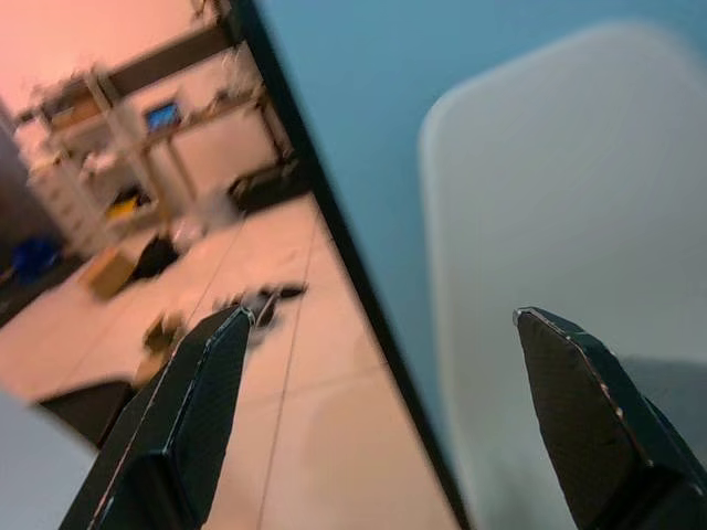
Relative to the camera, the spot at x=582, y=92 sits at a depth of 36.1 centimetres.
Out of the spot at x=555, y=194 and the spot at x=207, y=382, the one further from the camera is the spot at x=555, y=194.
The range from the camera to the spot at x=676, y=115 is 36.1 centimetres.
In camera coordinates, the spot at x=422, y=69 has a depth of 37.6 centimetres.
The spot at x=381, y=167 is at a depth of 41.7 centimetres.
From the lens, the spot at x=505, y=218 is about 37.7 centimetres away.
